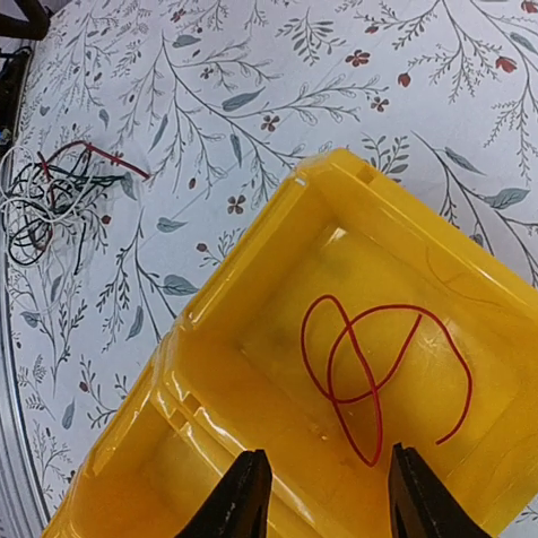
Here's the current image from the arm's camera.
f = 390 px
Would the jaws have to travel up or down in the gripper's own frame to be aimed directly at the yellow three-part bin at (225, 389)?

Down.

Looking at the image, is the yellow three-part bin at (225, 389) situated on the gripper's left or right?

Left.

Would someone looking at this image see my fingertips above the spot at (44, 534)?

Yes.

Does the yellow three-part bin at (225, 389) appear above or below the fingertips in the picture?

Above.

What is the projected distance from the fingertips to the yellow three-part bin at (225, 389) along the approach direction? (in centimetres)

6.2 cm.

